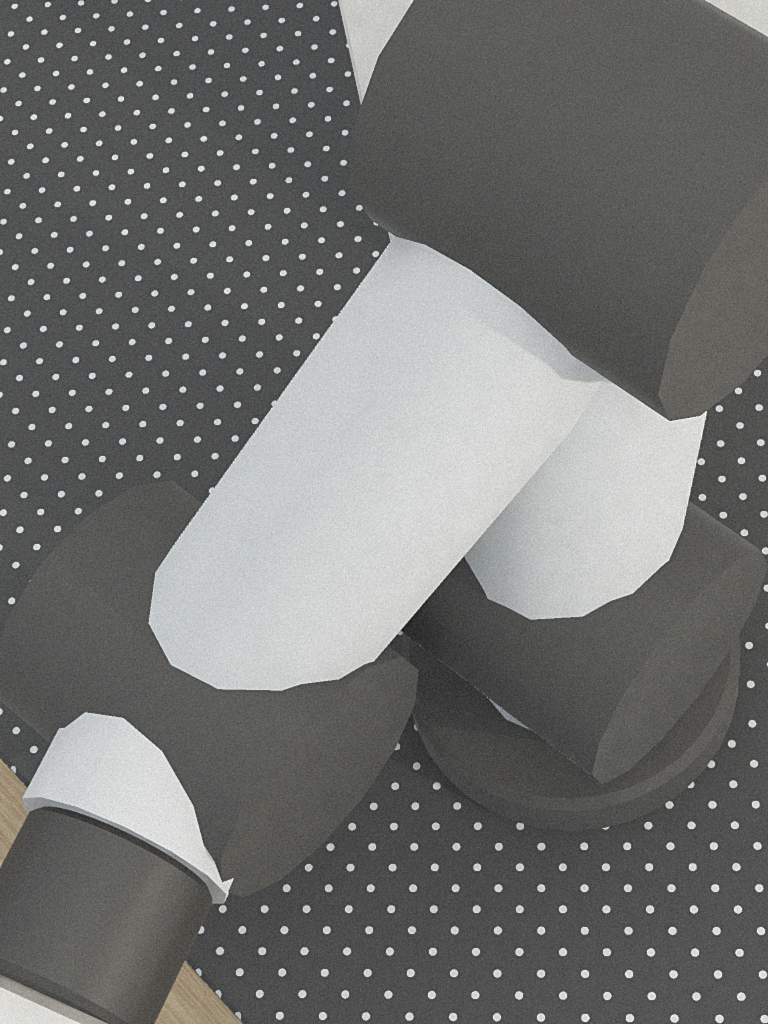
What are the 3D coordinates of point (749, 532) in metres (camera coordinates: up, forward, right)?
(-0.009, 0.960, 0.161)

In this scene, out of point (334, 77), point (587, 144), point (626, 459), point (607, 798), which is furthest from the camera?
point (334, 77)

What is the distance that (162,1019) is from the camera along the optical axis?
5.575ft

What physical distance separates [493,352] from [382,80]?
8.7 centimetres

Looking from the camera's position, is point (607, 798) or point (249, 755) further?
point (607, 798)

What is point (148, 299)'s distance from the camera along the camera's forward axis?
3.445 feet

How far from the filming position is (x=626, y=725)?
2.670 ft

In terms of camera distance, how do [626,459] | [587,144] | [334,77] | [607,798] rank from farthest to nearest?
[334,77]
[607,798]
[626,459]
[587,144]

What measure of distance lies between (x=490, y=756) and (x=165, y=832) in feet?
0.59

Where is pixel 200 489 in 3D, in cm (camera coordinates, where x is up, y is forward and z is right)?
(1.0, 100.2, -8.5)

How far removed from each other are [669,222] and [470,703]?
35.5 cm

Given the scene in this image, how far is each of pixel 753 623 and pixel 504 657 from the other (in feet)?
0.57

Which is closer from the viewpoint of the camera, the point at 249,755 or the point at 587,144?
the point at 587,144

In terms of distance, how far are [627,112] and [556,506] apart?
17.6 centimetres

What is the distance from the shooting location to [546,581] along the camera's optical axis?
2.544 feet

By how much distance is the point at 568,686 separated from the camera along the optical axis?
31.37 inches

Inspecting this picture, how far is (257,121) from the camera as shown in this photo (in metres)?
1.09

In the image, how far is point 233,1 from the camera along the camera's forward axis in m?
1.12

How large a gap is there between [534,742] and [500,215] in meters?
0.33

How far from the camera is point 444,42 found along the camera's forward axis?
24.35 inches

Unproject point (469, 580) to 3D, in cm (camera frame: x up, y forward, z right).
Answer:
(-2.6, 81.0, 3.2)

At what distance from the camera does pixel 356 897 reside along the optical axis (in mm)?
910
